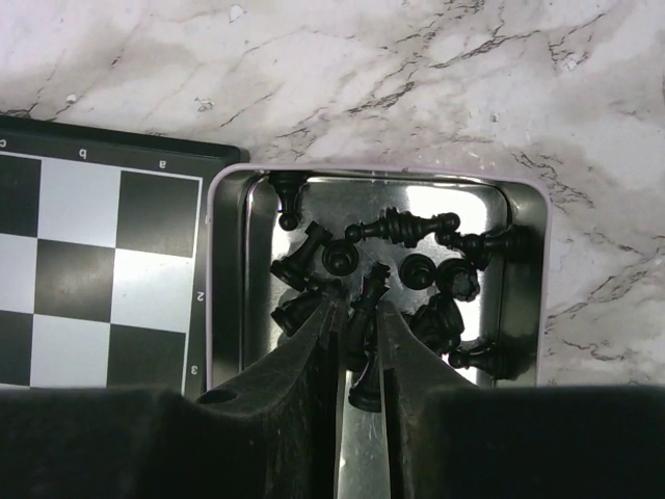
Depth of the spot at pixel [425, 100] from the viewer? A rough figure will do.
19 centimetres
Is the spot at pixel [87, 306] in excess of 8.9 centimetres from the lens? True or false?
true
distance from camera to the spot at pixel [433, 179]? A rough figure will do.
19 centimetres
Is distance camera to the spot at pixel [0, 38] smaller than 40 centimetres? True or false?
true
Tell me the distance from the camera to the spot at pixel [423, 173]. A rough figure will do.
18 centimetres
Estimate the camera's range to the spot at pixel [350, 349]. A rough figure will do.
19 centimetres
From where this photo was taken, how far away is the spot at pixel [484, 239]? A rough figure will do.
19 centimetres
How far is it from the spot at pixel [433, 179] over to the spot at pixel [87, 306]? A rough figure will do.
15 centimetres
